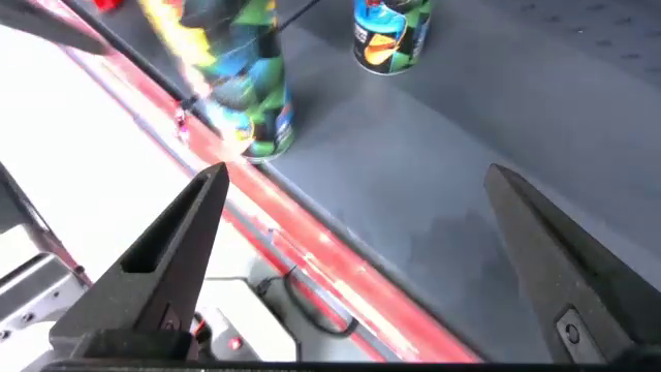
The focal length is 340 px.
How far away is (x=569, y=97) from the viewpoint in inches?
12.22

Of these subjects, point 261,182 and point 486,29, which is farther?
point 486,29

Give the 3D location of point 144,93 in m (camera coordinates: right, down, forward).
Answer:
(-0.186, -0.094, 0.338)

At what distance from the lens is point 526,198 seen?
102 mm

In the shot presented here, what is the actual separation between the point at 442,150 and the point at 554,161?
92mm

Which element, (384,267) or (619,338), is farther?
(384,267)

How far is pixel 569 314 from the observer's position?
81 mm

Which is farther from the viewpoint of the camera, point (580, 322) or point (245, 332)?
point (245, 332)

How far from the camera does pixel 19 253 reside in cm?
38.4

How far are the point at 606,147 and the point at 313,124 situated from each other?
25.1 centimetres

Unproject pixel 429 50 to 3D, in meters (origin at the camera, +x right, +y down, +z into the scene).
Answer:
(0.098, -0.136, 0.336)

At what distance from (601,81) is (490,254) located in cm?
21.3

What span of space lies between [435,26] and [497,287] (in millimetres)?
261

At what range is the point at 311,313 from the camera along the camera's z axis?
42.76 inches

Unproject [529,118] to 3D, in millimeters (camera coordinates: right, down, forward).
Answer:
(177, -62, 301)

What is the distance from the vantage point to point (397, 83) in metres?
0.320

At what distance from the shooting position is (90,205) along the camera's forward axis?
1310 millimetres

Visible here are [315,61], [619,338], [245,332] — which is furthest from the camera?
[245,332]

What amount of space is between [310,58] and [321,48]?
0.057 feet

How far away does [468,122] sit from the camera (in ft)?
0.985

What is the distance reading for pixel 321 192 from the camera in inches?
10.82

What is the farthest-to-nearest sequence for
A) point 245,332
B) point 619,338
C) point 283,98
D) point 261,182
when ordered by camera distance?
point 245,332, point 261,182, point 283,98, point 619,338
